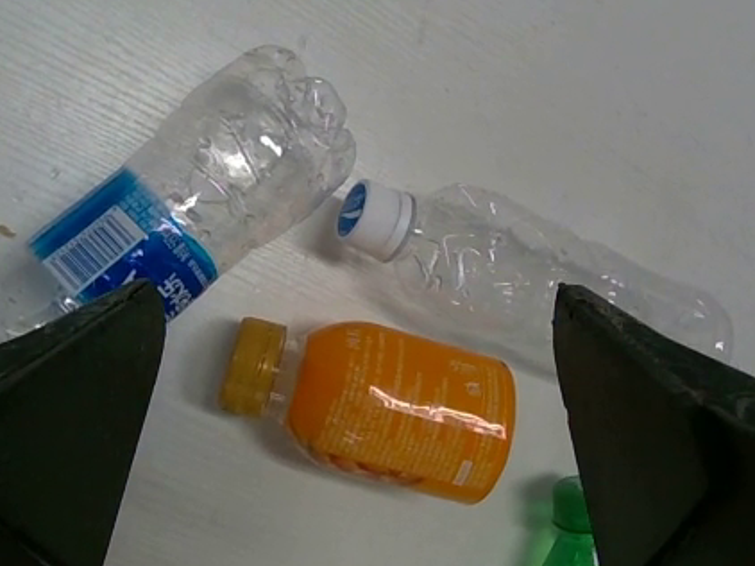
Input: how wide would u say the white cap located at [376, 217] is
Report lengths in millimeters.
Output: In reality, the white cap located at [376, 217] is 31 mm wide.
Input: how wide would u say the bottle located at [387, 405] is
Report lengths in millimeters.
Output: In reality, the bottle located at [387, 405] is 58 mm wide.
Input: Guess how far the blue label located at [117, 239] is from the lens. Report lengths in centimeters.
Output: From the viewpoint of this photo, the blue label located at [117, 239] is 23.7 cm away.
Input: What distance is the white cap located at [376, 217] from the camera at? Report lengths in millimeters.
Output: The white cap located at [376, 217] has a depth from the camera of 292 mm.
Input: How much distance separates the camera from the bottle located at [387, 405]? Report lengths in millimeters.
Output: The camera is separated from the bottle located at [387, 405] by 271 mm.
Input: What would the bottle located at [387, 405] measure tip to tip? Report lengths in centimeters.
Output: The estimate for the length of the bottle located at [387, 405] is 11.5 cm.
